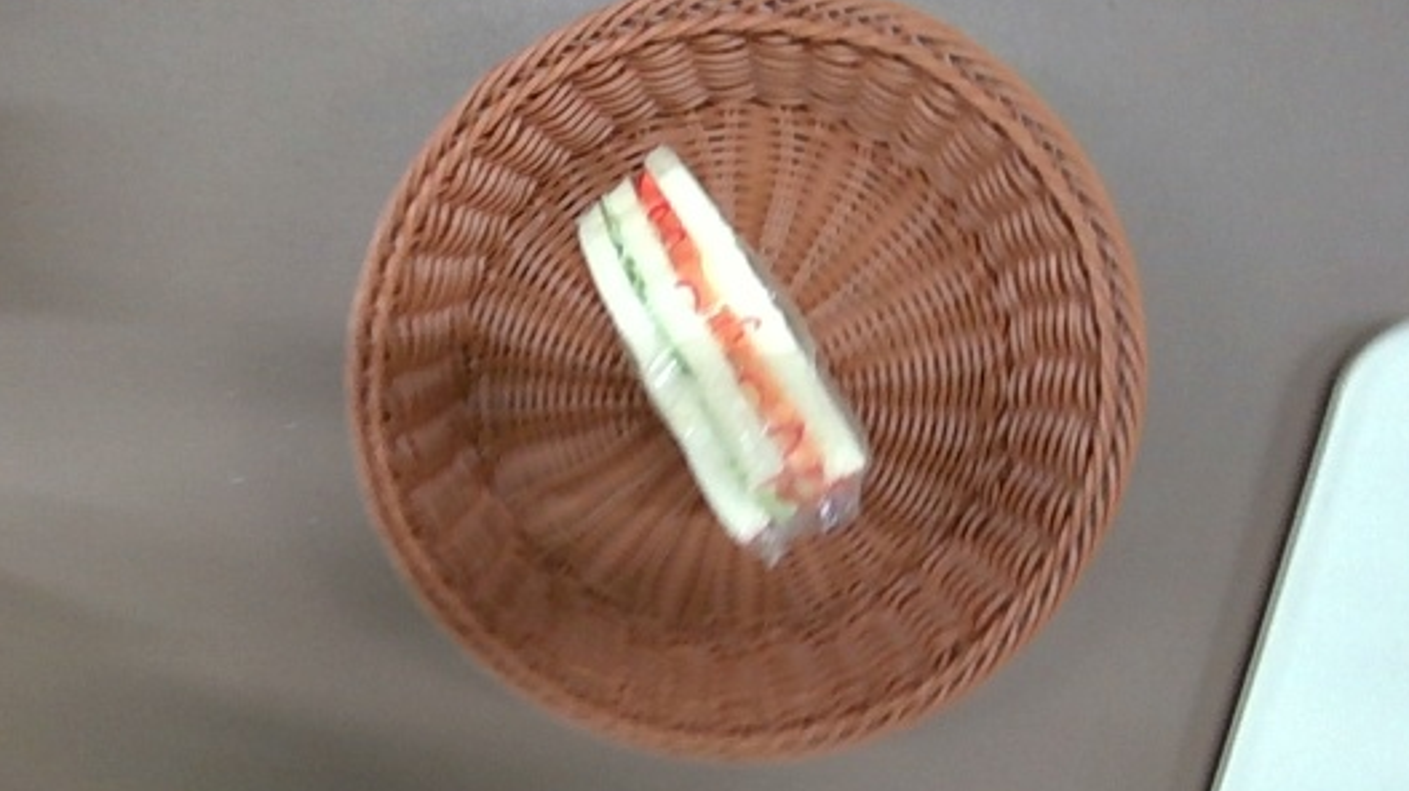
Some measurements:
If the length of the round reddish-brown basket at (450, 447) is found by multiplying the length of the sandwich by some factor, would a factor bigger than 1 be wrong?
no

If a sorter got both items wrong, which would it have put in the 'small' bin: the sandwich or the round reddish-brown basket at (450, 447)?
the round reddish-brown basket

